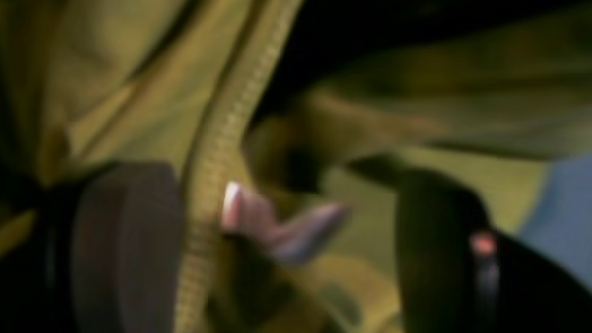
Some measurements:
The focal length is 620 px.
Query: What's the depth to point (362, 187) in centimetres? No need to be exact.
Result: 13 centimetres, roughly.
Query: What's the depth to point (492, 301) in centimetres? No need to be exact.
Result: 8 centimetres, roughly.
Query: What's the depth to point (559, 252) in centimetres? No need to be exact.
Result: 15 centimetres, roughly.
Query: What's the depth to point (110, 229) in centimetres? No need to be exact.
Result: 8 centimetres, roughly.
Query: What's the depth to point (547, 194) in centimetres? No need to be exact.
Result: 16 centimetres, roughly.
Query: What's the depth to point (92, 254) in centimetres? No need to be exact.
Result: 8 centimetres, roughly.
Query: How much is the distance from point (110, 229) to point (492, 301) in centimetres? No need to be exact.
Result: I get 5 centimetres.
